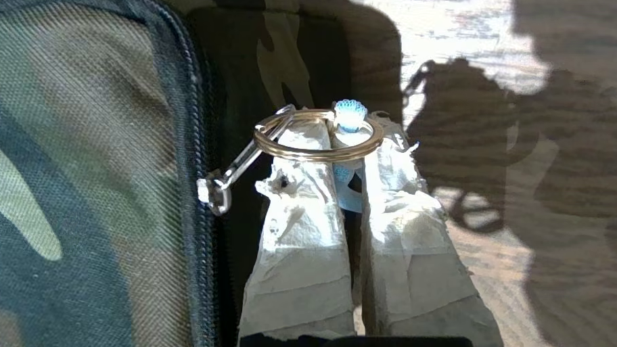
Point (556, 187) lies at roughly 26 cm from the camera.
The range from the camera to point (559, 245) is 27 cm.
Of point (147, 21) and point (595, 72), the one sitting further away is point (595, 72).
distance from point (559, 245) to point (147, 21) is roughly 27 cm
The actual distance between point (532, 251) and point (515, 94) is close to 10 cm.
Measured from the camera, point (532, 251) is 28 cm away.
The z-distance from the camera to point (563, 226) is 26 cm.
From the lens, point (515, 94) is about 25 cm away.
